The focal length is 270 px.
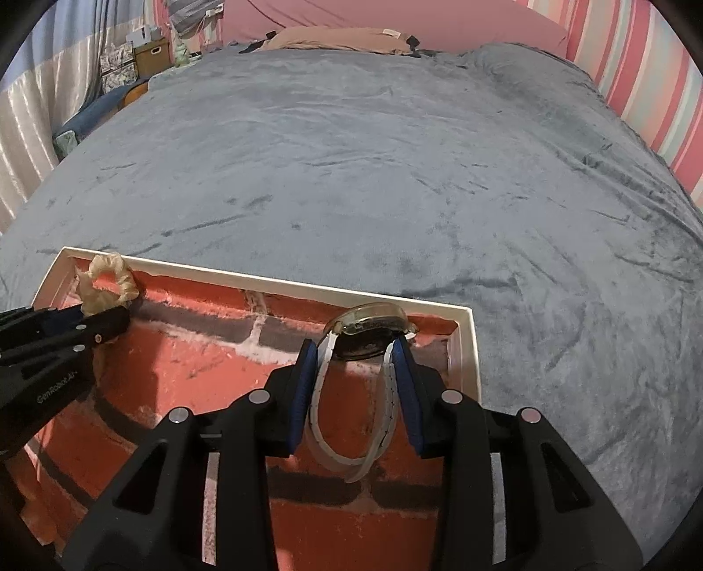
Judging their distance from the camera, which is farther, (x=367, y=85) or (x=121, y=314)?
(x=367, y=85)

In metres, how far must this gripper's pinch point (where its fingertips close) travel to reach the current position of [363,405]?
0.03

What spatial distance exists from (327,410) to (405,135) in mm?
327

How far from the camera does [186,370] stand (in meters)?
0.13

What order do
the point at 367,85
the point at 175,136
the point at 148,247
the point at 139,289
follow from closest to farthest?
the point at 139,289
the point at 148,247
the point at 175,136
the point at 367,85

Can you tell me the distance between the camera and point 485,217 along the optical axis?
0.23m

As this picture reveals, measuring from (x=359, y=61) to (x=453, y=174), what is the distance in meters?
0.67

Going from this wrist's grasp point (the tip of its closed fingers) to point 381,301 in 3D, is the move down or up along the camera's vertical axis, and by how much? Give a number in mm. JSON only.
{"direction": "up", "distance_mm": 25}

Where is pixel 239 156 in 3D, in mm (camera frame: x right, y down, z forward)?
(-126, -139, 266)

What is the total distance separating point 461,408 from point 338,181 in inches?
8.64

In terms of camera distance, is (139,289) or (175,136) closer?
(139,289)

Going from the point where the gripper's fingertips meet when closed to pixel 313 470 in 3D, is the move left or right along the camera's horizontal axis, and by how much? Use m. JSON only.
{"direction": "left", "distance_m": 0.020}

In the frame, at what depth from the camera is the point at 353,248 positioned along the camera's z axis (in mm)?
195

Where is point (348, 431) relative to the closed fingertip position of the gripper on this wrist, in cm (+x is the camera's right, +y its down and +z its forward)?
(-0.3, 4.2, -0.4)

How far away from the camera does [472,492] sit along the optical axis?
0.04 metres

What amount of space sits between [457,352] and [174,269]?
0.17 metres

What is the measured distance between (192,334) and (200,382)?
0.106 feet

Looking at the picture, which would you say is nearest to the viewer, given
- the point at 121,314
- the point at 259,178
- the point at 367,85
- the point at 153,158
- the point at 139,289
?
the point at 121,314

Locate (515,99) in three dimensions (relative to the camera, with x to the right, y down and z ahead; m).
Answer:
(0.495, -0.542, 0.573)

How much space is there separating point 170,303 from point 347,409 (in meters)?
0.14

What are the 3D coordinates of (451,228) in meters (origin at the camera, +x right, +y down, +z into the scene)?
(0.085, -0.044, 0.219)

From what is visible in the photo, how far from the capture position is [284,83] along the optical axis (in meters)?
0.44

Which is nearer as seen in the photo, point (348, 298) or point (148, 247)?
point (348, 298)

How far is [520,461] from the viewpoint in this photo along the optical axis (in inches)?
1.89

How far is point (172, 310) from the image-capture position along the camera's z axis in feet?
0.51

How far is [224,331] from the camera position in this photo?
15.1 centimetres

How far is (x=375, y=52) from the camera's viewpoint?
80.9 centimetres
